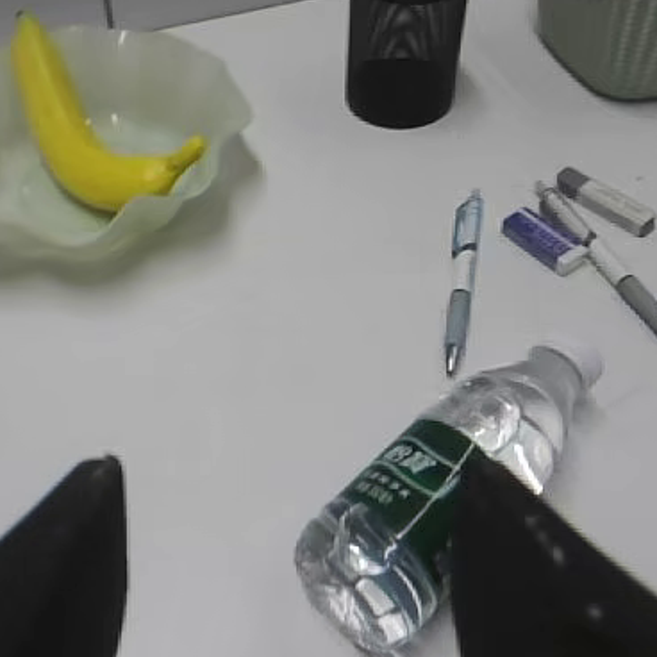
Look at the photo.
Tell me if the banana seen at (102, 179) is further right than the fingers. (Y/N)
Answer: N
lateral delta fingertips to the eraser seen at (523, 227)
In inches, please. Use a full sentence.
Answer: The left-right offset of the eraser seen at (523, 227) with respect to the end effector is 5.7 inches to the right.
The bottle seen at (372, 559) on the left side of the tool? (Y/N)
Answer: N
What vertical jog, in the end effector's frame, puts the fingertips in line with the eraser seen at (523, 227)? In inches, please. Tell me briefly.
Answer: Go 3.3 inches down.
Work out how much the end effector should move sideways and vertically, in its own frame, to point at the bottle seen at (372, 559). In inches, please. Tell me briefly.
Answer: It's 1.4 inches to the right and 5.8 inches down.
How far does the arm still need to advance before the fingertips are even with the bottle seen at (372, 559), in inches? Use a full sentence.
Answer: The fingertips would come level with the bottle seen at (372, 559) after a forward move of 7.0 inches.
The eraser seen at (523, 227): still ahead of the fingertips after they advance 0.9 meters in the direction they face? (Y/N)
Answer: N
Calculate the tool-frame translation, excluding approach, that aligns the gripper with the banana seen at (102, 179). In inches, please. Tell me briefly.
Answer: It's 4.2 inches to the left and 2.4 inches down.
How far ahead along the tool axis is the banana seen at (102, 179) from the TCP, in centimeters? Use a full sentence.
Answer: Depth-wise, along the approach, the banana seen at (102, 179) lies in front of the fingers by 42.3 centimeters.
